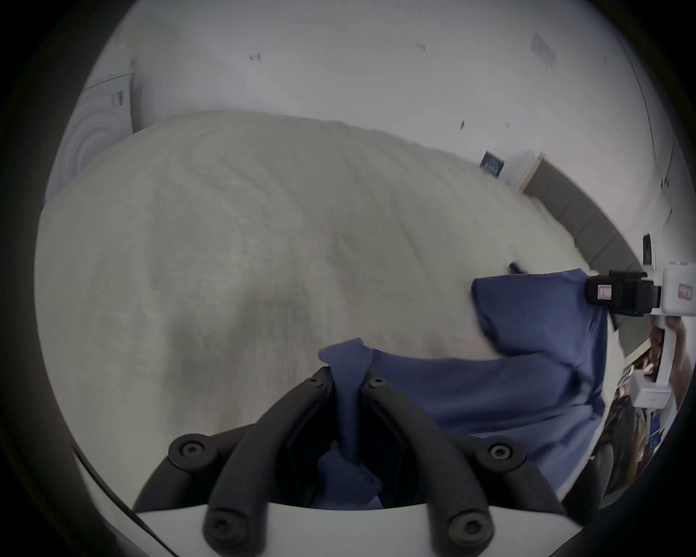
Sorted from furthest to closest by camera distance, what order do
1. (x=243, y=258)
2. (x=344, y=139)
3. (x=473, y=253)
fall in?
1. (x=344, y=139)
2. (x=473, y=253)
3. (x=243, y=258)

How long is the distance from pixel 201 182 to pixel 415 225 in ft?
0.887

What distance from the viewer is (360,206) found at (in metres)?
0.229

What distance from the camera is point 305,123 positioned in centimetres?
47.6

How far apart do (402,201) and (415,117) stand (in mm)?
795

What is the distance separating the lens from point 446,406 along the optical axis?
108 mm

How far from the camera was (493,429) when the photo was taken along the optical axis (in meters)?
0.106

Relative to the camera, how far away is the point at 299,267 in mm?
157

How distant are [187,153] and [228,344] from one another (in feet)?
1.123

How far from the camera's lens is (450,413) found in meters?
0.106

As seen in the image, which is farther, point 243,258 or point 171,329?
point 243,258

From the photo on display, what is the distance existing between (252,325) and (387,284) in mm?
110

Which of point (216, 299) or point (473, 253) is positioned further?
point (473, 253)

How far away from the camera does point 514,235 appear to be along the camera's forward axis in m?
0.361

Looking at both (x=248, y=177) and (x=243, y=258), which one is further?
(x=248, y=177)

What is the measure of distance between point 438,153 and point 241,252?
826mm

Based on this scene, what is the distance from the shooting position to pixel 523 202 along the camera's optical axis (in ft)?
2.322

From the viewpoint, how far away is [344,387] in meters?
0.087

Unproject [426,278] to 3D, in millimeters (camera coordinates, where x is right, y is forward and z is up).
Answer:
(75, 189, 1)

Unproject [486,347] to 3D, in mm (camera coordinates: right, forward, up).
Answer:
(130, 158, -65)

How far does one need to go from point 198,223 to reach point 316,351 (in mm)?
158

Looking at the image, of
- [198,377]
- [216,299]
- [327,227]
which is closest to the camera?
[198,377]

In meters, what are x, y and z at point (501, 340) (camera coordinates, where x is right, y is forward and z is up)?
(0.150, 0.160, -0.060)
